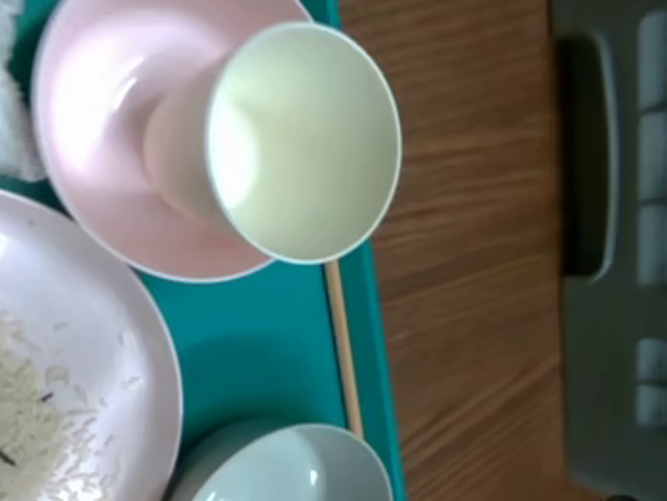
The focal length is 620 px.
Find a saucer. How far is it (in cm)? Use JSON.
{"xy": [157, 12], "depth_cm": 23.9}
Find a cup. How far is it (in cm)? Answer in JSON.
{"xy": [271, 138], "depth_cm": 27.3}
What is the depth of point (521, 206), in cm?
39.2
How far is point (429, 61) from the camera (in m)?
0.335
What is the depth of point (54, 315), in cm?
25.1
